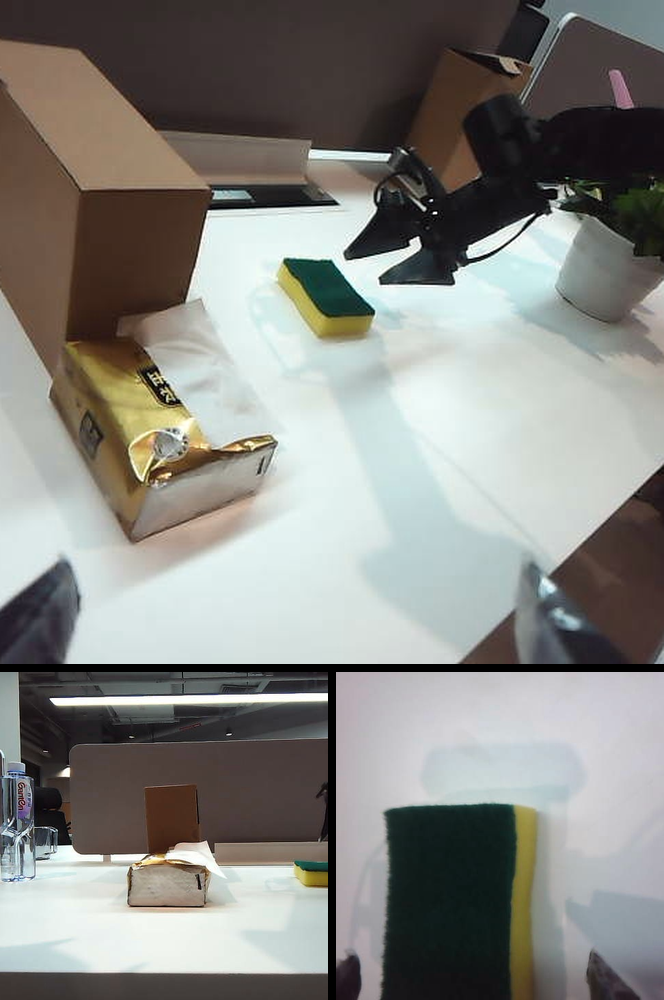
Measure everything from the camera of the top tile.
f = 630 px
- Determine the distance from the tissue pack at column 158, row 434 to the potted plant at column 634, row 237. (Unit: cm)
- approximately 71.5 centimetres
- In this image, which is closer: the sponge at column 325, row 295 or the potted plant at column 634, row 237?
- the sponge
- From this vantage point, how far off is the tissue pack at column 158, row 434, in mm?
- approximately 400 millimetres
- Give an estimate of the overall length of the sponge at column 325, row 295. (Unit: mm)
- approximately 120 millimetres
